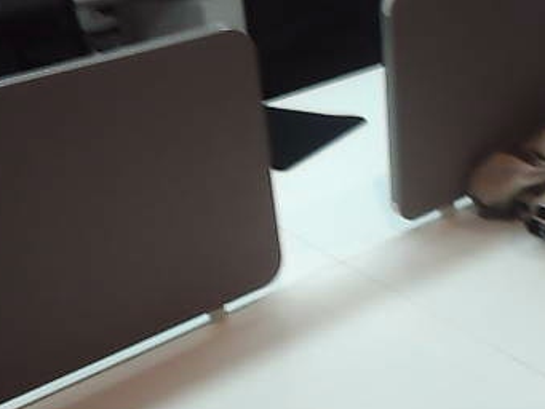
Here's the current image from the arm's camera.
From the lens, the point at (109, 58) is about 720 mm away.
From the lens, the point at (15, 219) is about 712 mm away.
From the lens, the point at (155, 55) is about 744 mm away.
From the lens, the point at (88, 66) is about 708 mm away.
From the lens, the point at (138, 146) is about 763 mm away.
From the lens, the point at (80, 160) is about 732 mm away.
